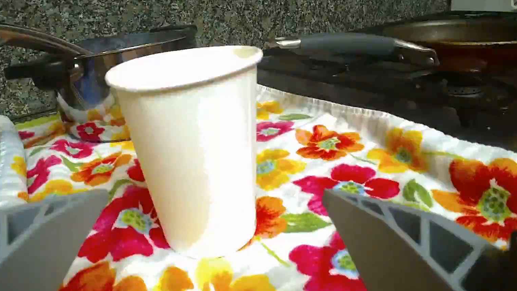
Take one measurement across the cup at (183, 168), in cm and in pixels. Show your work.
Physical size ≈ 12.3 cm
Opposite edges: (183, 50), (183, 253)
Size in pixels = 253 - 50 = 203 px
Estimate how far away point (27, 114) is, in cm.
56.0
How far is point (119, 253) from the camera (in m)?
0.19
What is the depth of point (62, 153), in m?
0.34
